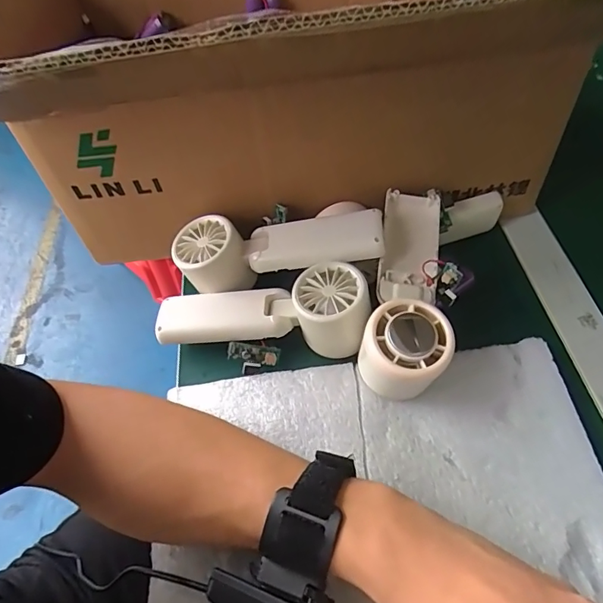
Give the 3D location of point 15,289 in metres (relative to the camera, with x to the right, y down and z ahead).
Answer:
(-0.870, -0.035, 1.392)

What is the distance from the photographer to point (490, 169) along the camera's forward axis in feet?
1.240

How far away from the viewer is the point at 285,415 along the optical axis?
0.321 meters

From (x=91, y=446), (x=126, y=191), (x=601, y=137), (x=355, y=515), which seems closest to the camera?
(x=355, y=515)

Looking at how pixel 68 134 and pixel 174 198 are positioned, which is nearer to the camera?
pixel 68 134

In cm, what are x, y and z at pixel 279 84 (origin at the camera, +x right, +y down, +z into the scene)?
(-1.4, -13.7, 28.9)

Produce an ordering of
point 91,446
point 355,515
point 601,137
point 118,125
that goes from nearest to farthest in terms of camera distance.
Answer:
point 355,515, point 91,446, point 118,125, point 601,137

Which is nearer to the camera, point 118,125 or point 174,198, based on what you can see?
point 118,125

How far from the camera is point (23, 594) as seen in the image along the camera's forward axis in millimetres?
421

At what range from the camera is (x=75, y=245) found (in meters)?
1.426

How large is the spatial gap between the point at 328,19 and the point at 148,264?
1109 mm

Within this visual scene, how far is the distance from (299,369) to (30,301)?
4.179 ft

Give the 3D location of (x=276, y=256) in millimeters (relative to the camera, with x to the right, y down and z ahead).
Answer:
(-19, -35, 355)

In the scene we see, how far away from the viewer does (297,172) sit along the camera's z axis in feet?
1.172

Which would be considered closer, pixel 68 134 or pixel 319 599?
pixel 319 599

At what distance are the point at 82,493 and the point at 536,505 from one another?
0.890 feet

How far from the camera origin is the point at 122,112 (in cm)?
30.6

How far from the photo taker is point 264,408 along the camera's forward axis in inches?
12.84

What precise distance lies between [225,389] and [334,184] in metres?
0.185

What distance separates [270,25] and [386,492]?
0.227 meters

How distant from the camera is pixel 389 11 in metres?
0.199

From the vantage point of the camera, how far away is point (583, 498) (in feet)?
0.910

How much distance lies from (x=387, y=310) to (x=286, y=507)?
5.37 inches
